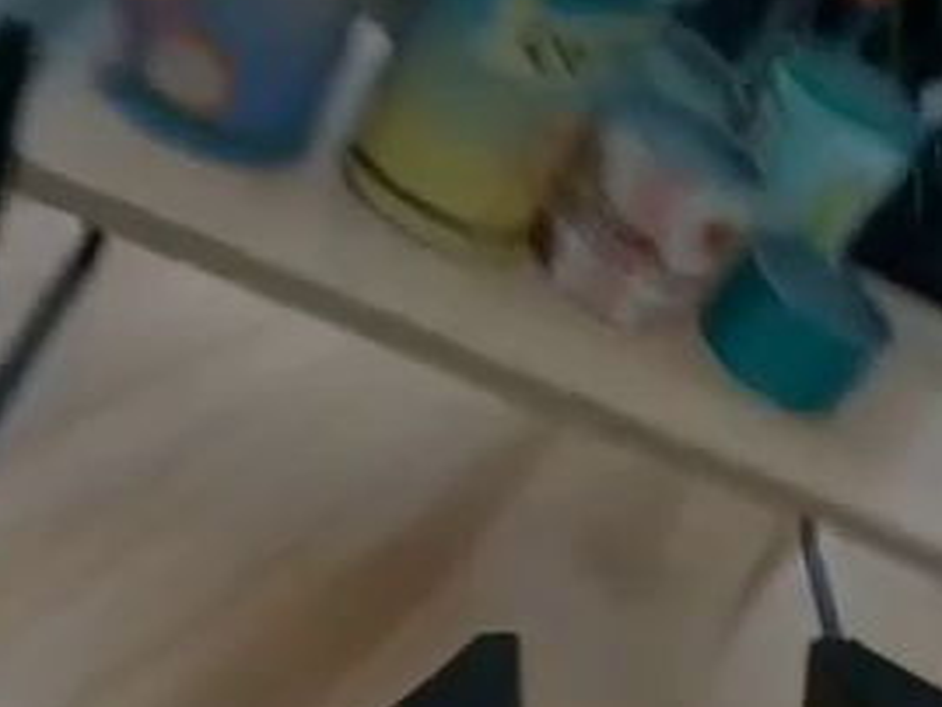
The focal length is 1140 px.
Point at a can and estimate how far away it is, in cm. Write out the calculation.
Location: (544, 15)
Edge pixels: (411, 21), (582, 116)
Span in pixels = √((582 - 411)² + (116 - 21)²) = 196 px
Real span ≈ 5.6 cm
Distance = focal length · real span / span in pixels = 1140 · 5.6 / 196 = 32.6 cm
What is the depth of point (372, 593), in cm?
45.0
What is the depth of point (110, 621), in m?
0.382
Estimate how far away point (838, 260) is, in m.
0.438
